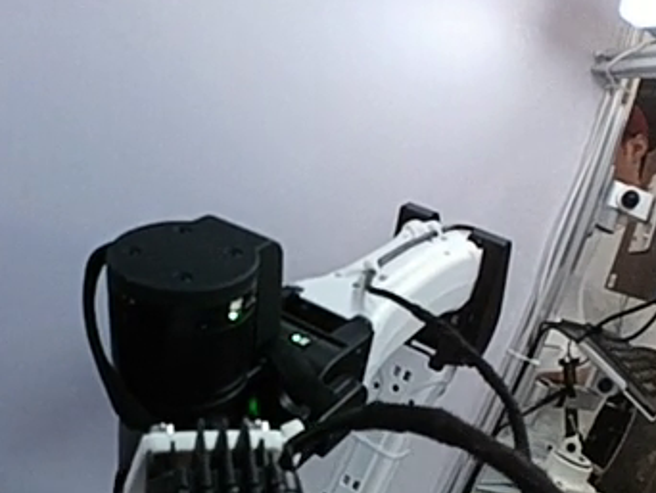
What's the spatial distance between the surface at (257,455) and the surface at (87,455)? Roughly 65.2 centimeters.
Is the surface at (81,231) more in the foreground than the surface at (257,455)? no
the surface at (64,43) vs the surface at (346,363), which is further away That's the surface at (64,43).
The surface at (87,455) or the surface at (628,430), which one's closer? Should be the surface at (87,455).
Find the real distance, not the image one, between the surface at (64,43) and the surface at (81,231). Around 20.7 centimeters.
Give me the direct distance from the surface at (605,142) to the surface at (628,430). 177.9 centimeters or so.
